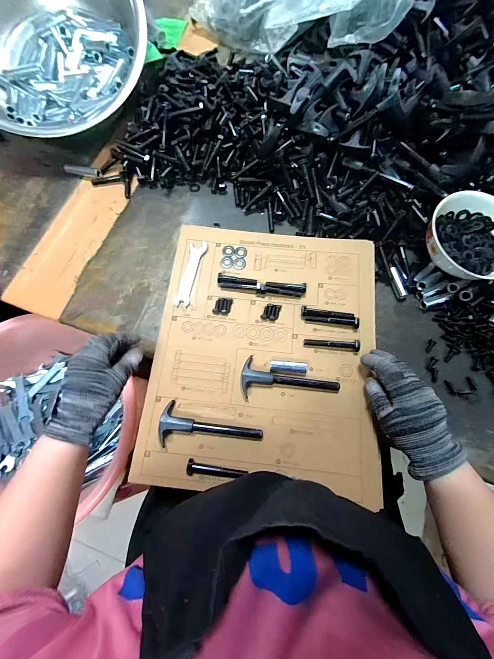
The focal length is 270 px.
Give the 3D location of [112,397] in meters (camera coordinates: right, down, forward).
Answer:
(-0.154, 0.078, 0.308)

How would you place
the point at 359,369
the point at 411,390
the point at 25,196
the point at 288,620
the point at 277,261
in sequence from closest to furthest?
the point at 288,620, the point at 411,390, the point at 359,369, the point at 277,261, the point at 25,196

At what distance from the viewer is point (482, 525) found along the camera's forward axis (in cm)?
26.8

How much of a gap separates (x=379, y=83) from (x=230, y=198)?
290 mm

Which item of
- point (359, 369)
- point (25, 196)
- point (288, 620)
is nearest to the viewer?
point (288, 620)

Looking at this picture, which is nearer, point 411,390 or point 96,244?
point 411,390

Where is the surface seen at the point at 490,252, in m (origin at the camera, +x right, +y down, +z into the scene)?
(0.351, -0.111, 0.389)

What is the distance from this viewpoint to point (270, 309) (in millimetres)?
393

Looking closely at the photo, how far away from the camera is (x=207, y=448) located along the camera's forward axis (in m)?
0.346

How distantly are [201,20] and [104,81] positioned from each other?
0.302 metres

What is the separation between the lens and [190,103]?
0.479 metres

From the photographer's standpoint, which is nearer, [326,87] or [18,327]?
[326,87]

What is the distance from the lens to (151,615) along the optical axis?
157 mm

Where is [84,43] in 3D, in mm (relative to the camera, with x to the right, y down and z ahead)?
(-304, -536, 505)

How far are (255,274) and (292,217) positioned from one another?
133 millimetres

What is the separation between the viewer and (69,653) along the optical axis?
0.144 meters

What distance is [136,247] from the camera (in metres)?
0.462

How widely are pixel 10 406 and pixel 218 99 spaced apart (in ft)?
2.330

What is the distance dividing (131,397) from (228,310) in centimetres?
23.3

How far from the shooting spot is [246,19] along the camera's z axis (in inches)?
21.46

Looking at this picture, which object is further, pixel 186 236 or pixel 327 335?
pixel 186 236

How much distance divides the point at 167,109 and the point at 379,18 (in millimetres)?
445

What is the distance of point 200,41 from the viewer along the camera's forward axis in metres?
0.638
